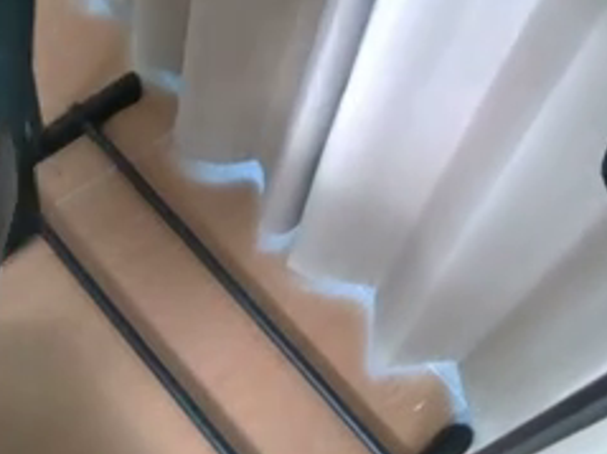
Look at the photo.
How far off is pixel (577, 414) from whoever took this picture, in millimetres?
522
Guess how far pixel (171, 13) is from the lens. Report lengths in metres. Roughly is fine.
1.26
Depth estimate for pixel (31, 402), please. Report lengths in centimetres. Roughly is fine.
115
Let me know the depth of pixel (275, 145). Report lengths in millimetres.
1194
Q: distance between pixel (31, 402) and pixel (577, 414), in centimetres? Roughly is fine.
85
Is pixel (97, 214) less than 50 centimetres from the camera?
no
